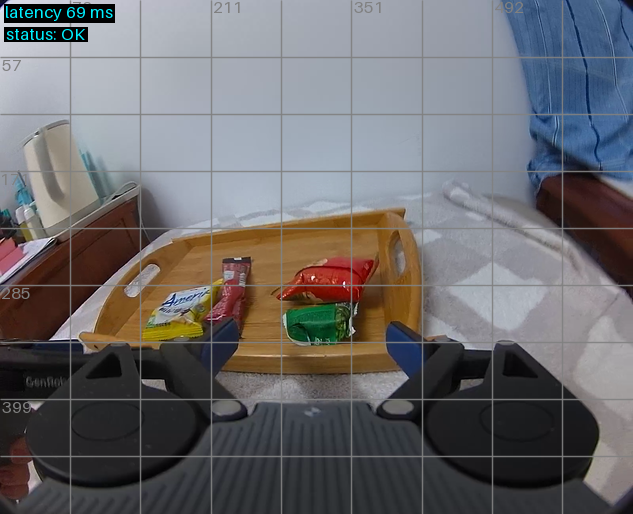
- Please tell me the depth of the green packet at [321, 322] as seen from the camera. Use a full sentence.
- The depth at the green packet at [321, 322] is 0.217 m.
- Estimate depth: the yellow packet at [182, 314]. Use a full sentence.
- Seen from the camera, the yellow packet at [182, 314] lies at a depth of 0.255 m.
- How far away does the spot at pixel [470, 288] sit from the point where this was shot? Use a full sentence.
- The spot at pixel [470, 288] appears at a camera distance of 0.260 m.
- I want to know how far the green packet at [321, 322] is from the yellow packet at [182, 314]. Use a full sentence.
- A string stretched from the green packet at [321, 322] to the yellow packet at [182, 314] would measure 0.134 m.
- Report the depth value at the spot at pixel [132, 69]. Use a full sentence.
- Measured from the camera, the spot at pixel [132, 69] is 0.541 m away.
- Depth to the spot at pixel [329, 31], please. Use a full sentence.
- Measured from the camera, the spot at pixel [329, 31] is 0.461 m away.
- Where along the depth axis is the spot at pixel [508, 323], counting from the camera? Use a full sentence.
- Judging by eye, the spot at pixel [508, 323] is 0.207 m from the camera.
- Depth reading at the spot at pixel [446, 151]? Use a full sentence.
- The z-distance from the camera to the spot at pixel [446, 151] is 0.541 m.
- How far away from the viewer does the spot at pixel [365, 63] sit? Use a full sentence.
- The spot at pixel [365, 63] has a depth from the camera of 0.484 m.
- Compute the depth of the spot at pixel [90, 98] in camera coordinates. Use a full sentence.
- Along the camera's viewing axis, the spot at pixel [90, 98] is 0.590 m out.
